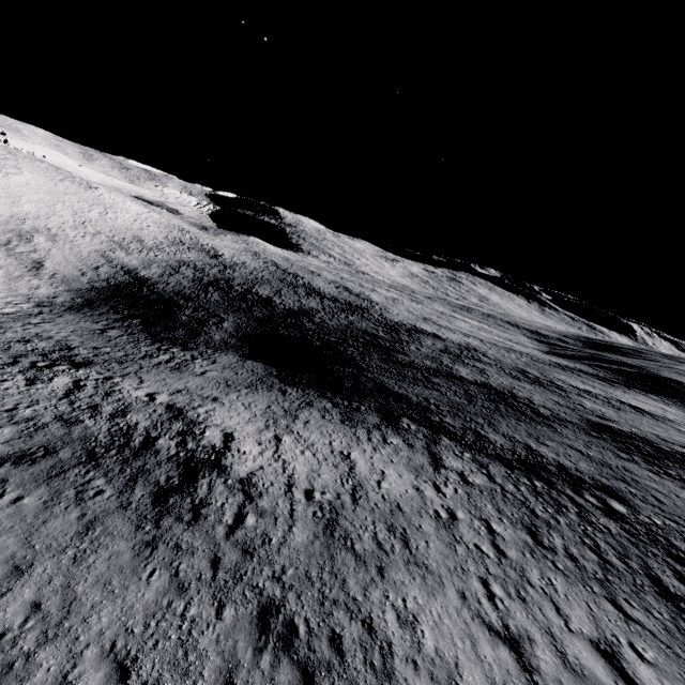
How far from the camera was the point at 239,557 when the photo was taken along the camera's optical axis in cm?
1077

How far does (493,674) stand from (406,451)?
41.7 feet

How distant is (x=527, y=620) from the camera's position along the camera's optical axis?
35.5 ft

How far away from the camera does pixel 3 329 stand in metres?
33.3

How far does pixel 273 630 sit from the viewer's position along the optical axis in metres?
8.71

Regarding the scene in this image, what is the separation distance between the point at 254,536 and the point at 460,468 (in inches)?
525

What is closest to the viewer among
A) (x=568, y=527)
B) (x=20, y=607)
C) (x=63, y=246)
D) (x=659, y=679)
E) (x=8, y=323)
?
(x=20, y=607)

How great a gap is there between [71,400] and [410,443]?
817 inches

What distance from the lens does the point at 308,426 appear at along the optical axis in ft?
74.8

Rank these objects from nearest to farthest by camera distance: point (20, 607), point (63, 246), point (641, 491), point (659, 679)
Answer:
1. point (20, 607)
2. point (659, 679)
3. point (641, 491)
4. point (63, 246)

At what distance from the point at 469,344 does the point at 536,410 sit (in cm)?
3543

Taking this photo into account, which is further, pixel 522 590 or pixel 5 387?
pixel 5 387

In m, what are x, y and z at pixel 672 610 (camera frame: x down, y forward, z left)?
(9.88, 12.62, -12.17)

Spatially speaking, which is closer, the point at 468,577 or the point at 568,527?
the point at 468,577

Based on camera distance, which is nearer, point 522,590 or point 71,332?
point 522,590

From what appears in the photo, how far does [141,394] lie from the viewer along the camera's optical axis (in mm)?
23344

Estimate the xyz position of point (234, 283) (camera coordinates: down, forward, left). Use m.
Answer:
(-13.26, 76.44, 24.01)

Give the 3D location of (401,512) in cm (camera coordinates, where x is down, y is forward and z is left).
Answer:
(745, 1503, -261)

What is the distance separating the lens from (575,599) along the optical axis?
12133 mm

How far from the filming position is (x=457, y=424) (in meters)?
27.9

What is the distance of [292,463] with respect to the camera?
17.4m

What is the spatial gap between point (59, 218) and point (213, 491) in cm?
8377

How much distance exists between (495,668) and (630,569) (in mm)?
9747
